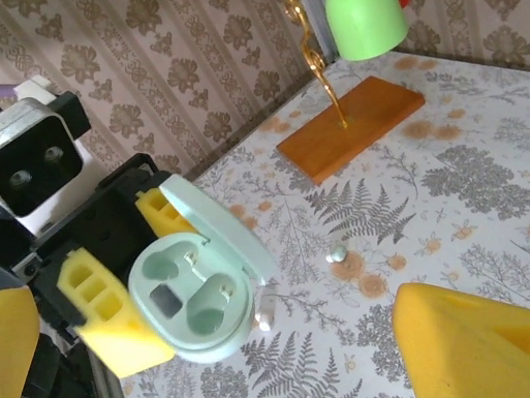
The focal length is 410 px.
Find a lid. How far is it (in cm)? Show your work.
Location: (211, 219)
Edges: (166, 180), (272, 273)
Apparent size = √((272 − 166)² + (273 − 180)²) = 141 px
True size ≈ 5.3 cm
Depth = focal length × true size ÷ apparent size = 410 × 5.3 ÷ 141 = 15.4 cm
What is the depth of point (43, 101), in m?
0.201
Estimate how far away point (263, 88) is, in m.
0.879
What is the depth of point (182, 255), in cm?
17.6
